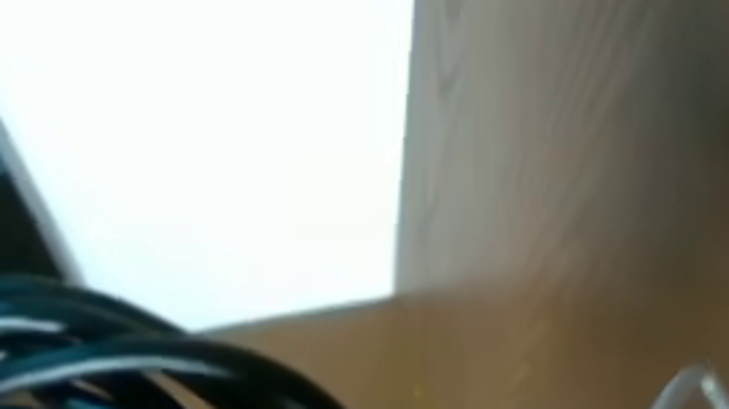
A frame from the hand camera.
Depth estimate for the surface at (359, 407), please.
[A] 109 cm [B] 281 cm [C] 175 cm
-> A
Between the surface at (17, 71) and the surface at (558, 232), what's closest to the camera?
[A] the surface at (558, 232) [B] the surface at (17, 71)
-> A
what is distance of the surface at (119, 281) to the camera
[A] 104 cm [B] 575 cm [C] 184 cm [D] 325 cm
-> A
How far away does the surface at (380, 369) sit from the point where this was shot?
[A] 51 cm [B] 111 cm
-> B
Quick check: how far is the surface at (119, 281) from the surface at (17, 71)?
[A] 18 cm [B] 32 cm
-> B
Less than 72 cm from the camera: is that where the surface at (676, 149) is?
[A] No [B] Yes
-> B
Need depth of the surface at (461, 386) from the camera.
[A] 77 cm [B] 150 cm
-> A
